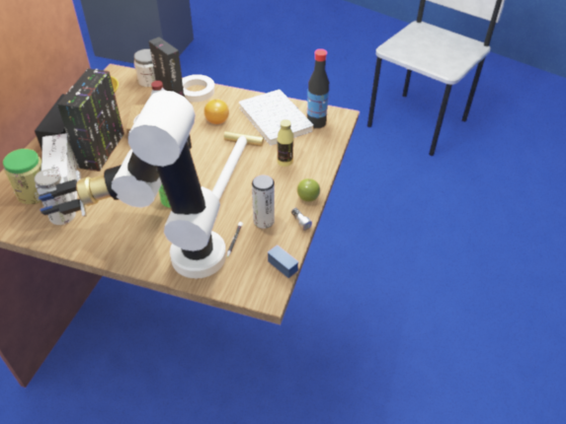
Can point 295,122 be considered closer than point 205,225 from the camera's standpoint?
No

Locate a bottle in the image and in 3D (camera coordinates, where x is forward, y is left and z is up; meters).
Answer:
(284,144), at (1.474, -0.005, 0.177)

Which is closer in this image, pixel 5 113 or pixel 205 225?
pixel 205 225

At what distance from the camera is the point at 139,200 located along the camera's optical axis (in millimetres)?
1230

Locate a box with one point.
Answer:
(167,66)

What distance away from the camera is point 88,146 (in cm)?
144.7

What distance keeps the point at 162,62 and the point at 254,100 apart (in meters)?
0.289

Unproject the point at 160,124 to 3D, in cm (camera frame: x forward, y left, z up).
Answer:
(97.7, 21.3, 15.2)

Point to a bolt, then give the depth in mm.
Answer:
(301,219), 1351 mm

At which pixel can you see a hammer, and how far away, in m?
[234, 157], 1.516 m

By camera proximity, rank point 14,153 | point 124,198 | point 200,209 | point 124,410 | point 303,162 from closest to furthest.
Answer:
point 200,209
point 124,198
point 14,153
point 303,162
point 124,410

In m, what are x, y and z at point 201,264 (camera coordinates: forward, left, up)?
(1.243, 0.181, -0.117)

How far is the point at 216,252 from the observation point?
1.267m

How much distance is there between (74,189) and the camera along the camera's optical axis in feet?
4.133

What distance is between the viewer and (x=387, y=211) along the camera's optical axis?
103.51 inches

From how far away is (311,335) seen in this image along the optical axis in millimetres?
2157

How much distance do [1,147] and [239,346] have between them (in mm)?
1074

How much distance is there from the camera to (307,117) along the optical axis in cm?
164.2

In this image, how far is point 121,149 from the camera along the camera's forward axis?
5.164 ft

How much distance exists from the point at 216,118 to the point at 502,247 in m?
1.506

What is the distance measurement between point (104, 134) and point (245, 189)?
40.8 cm
